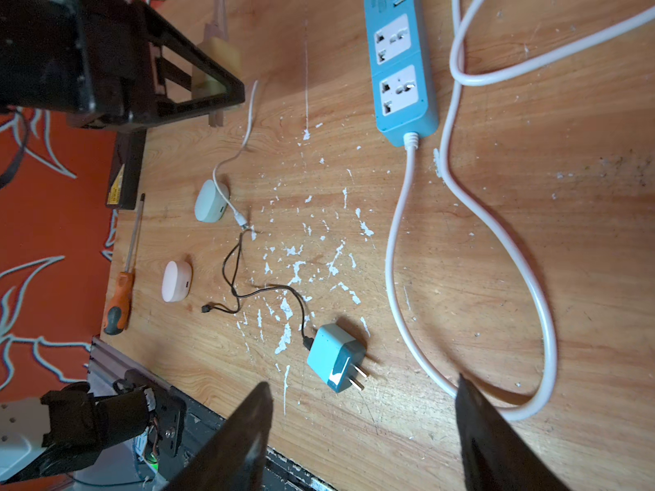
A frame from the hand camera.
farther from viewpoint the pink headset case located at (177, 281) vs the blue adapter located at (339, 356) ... the pink headset case
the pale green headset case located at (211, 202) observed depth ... 392 mm
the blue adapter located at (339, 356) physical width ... 52 mm
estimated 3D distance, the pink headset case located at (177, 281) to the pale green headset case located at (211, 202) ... 130 mm
